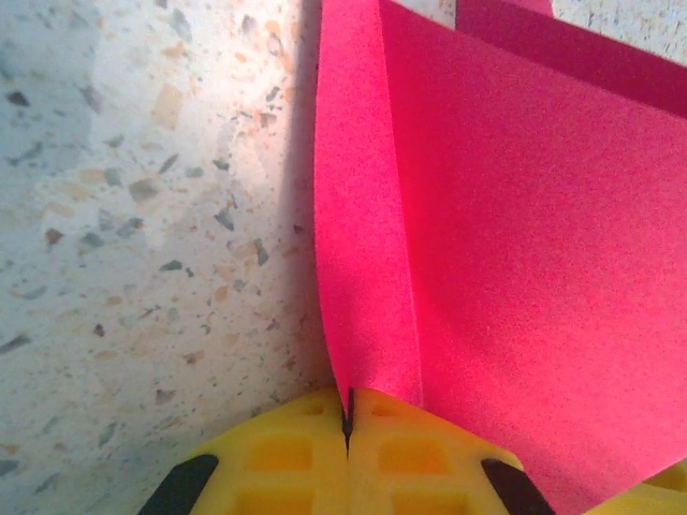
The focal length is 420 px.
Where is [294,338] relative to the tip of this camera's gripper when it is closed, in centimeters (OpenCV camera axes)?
(-1.1, -1.9, -1.3)

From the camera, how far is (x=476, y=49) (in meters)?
0.06

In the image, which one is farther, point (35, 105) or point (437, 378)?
point (437, 378)

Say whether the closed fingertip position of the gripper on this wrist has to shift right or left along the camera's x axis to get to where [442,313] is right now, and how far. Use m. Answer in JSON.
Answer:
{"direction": "right", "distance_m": 0.019}

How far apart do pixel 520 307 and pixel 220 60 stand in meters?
0.06

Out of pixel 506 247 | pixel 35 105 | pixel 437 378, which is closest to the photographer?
pixel 35 105

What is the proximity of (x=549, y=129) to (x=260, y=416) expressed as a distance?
6.7 centimetres

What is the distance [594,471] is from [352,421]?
54 mm

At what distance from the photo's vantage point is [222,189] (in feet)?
0.20

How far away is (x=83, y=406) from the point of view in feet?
0.19

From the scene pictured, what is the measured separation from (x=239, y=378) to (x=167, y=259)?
0.088 ft

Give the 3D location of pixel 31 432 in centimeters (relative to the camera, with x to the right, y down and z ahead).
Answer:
(-4.2, 2.4, 5.5)

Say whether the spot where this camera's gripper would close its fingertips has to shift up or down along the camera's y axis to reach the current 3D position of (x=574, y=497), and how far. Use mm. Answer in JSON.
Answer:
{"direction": "down", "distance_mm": 19}

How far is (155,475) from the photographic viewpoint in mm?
69

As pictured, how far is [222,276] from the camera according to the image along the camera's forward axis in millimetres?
67

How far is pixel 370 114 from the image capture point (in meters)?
0.07

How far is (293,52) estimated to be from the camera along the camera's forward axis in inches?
2.50

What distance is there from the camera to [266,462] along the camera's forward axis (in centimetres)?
6.6

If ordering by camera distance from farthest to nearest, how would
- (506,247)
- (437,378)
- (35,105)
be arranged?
(437,378), (506,247), (35,105)

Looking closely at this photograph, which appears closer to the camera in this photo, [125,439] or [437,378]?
[125,439]

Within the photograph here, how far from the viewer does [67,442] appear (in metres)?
0.06

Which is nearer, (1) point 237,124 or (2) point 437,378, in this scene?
(1) point 237,124

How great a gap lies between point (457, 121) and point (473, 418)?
6.6cm

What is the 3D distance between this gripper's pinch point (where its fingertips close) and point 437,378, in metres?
0.02

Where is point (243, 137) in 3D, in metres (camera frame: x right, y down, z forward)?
(-0.015, -0.018, 0.062)

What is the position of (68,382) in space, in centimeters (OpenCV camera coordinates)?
(-3.8, 1.7, 5.6)
